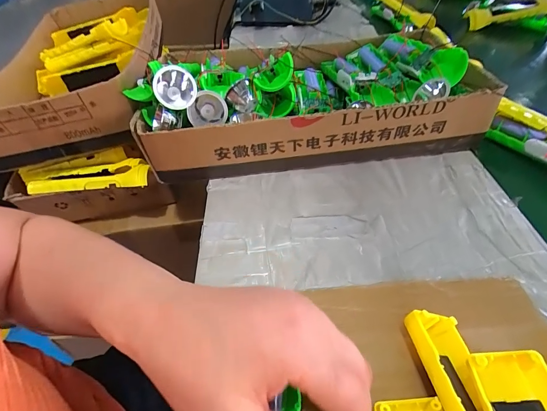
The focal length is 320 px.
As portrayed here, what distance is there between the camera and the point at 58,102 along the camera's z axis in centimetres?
36.2

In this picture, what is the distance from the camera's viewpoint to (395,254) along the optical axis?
31.1 cm

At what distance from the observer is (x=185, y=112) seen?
362 mm

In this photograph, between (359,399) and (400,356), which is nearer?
(359,399)

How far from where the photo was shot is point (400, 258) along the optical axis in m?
0.308

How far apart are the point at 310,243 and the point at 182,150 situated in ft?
0.573

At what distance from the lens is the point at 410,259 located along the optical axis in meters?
0.307

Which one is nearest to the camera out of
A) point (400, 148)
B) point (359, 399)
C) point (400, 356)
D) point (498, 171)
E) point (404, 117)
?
point (359, 399)

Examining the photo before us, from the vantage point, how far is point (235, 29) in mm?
804

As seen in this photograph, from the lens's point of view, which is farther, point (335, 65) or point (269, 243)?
point (335, 65)

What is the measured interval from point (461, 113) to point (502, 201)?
0.352ft

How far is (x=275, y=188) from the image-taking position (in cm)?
37.9

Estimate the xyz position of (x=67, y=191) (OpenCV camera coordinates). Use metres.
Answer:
(-0.276, -0.019, 0.431)

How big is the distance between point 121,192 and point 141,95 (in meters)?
0.143

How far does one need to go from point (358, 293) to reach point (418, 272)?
6.6 cm

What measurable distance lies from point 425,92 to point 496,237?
0.182 m

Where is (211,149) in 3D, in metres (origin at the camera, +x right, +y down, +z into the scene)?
(-0.070, -0.063, 0.363)

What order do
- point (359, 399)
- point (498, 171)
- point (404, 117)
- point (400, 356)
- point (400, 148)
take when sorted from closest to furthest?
point (359, 399), point (400, 356), point (404, 117), point (400, 148), point (498, 171)

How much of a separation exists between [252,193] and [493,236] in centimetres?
25.3

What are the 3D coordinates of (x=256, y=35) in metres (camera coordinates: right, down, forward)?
(-0.042, -0.419, 0.791)

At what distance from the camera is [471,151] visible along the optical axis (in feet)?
1.333

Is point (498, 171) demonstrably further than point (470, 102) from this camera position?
Yes

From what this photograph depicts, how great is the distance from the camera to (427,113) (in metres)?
0.360
